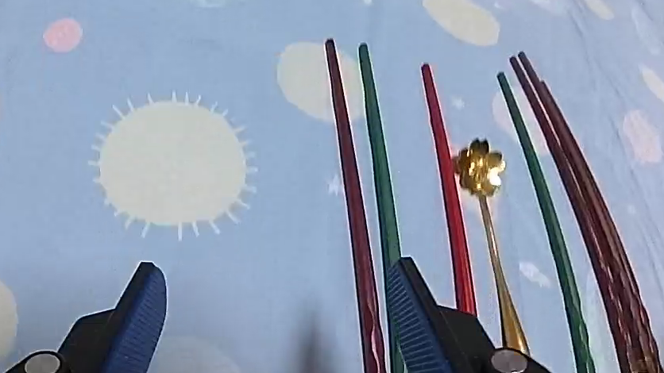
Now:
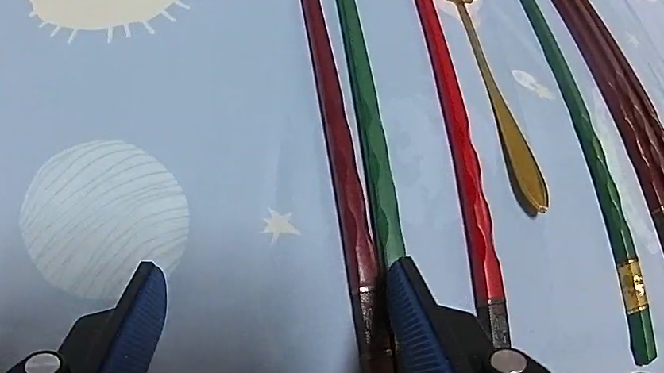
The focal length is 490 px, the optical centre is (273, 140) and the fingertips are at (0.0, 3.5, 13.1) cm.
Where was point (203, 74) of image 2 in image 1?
[263, 279]
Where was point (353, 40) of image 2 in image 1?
[389, 243]
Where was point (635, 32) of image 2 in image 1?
[634, 202]
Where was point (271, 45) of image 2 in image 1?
[321, 255]
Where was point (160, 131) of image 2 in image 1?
[227, 331]
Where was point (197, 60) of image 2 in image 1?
[257, 264]
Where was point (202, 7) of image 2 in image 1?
[261, 210]
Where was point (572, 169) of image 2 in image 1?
[559, 353]
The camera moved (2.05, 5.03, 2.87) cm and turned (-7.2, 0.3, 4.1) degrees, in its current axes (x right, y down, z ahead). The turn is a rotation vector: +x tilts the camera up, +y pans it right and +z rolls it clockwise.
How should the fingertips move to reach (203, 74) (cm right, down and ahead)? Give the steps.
Match in image 1: (263, 279)
Lens distortion: small
Corrected for the turn = (263, 279) rotated by (7.2, -0.3, -4.1) degrees = (268, 215)
Parallax in y = 215 - 74 = 141 px
Pixels from centre = 215 - 140 = 75 px
Depth = (focal length * move down - pixels from centre * move ahead) / parallax = (490 * 5.03 - 75 * 2.87) / 141 = (2464.7 - 215.25) / 141 = 2249.45 / 141 = 16.0 cm
Right of the camera = (x - centre x) * depth / focal length = (203 - 273) * 16.0 / 490 = -2.3 cm
Down from the camera = (y - centre y) * depth / focal length = (74 - 140) * 16.0 / 490 = -2.2 cm
Offset = (right, down, depth) - fingertips = (-2.3, -2.2, 16.0) - (0.0, 3.5, 13.1) = (-2.3, -5.7, 2.9) cm
Would closing now pinch that exact spot? no
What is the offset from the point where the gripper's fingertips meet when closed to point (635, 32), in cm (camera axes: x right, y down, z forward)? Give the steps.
Match in image 1: (634, 202)
Lens distortion: too large to triangulate
Estimated depth ≈ 20.6 cm
Right of the camera ≈ 19.5 cm
Down from the camera ≈ -5.8 cm
Offset = (right, down, depth) - fingertips = (19.5, -5.8, 20.6) - (0.0, 3.5, 13.1) = (19.5, -9.3, 7.5) cm
Would closing now pinch that exact spot? no
